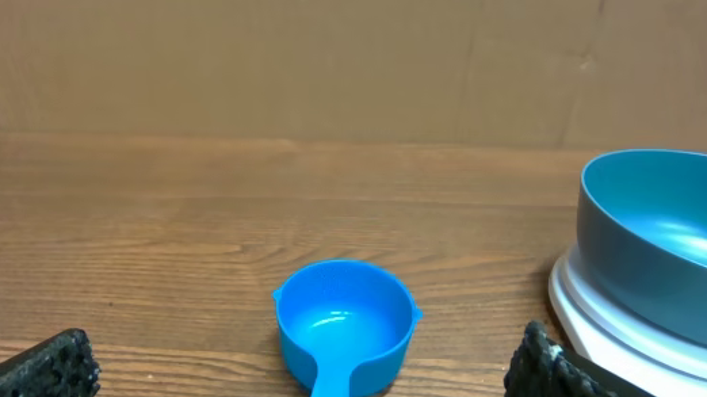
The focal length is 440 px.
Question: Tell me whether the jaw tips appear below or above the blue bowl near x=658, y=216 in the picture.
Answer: below

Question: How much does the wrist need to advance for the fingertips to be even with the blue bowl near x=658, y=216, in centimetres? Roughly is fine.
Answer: 24 centimetres

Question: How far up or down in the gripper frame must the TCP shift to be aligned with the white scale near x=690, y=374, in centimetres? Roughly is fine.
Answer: down: 13 centimetres

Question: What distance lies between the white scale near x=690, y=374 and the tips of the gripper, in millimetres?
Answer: 283 millimetres

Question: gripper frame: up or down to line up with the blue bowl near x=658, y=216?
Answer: down

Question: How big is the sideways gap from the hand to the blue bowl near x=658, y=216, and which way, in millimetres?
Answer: right: 280 millimetres

